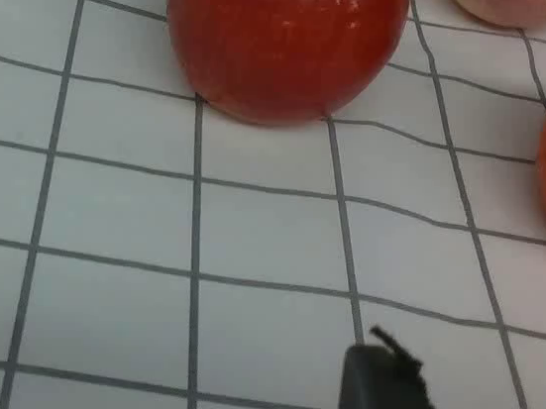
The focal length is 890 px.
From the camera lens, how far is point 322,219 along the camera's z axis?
29.8 centimetres

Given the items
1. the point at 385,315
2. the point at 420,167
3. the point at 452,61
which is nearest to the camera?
the point at 385,315

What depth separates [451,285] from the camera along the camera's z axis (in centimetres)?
29.6

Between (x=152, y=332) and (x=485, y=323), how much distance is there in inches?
4.25

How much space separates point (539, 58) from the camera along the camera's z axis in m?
0.401

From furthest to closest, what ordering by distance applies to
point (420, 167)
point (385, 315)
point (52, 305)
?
point (420, 167) > point (385, 315) > point (52, 305)

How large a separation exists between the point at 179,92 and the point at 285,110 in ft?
0.145

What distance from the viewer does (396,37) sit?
0.294 metres

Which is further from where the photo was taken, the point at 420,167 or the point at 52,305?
the point at 420,167

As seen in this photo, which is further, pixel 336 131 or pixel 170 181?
pixel 336 131

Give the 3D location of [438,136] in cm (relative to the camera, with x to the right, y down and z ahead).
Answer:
(6.1, -2.6, 34.6)

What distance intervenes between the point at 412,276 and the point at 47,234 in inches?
4.58

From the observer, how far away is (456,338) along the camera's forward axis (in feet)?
0.921

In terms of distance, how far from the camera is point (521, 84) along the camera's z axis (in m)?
0.385

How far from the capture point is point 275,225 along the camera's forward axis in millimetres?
289

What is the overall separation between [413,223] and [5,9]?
0.164 metres

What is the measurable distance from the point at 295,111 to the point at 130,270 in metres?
0.080

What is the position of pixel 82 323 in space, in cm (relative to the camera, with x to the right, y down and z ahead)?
(-5.1, 3.2, 23.6)

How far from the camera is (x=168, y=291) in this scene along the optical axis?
0.834 feet

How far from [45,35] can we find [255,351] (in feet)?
0.471

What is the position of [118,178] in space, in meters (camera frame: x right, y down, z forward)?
(-0.048, -0.008, 0.279)

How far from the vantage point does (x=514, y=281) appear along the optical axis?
30.6cm

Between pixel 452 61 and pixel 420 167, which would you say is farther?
pixel 452 61
